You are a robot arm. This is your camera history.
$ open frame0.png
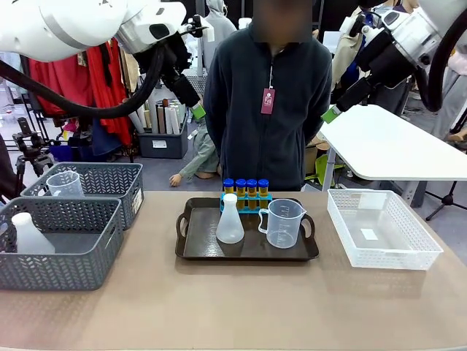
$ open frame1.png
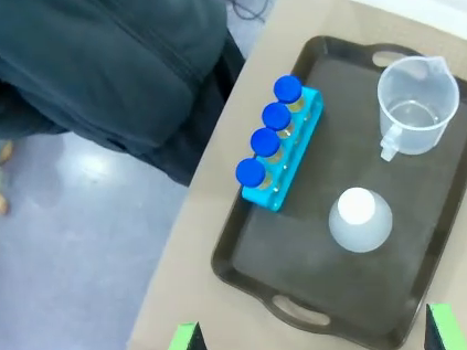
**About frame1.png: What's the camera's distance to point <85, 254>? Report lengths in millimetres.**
1762

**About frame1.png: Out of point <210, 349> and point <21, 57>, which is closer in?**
point <21, 57>

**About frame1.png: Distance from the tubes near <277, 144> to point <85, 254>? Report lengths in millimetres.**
1545

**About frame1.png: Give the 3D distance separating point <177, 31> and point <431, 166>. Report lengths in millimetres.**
421

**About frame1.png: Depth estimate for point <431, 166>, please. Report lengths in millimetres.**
502

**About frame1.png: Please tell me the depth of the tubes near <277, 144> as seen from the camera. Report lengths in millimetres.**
468

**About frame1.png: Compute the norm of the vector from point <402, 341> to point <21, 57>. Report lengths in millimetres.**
594

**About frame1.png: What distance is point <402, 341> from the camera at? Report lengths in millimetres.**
439

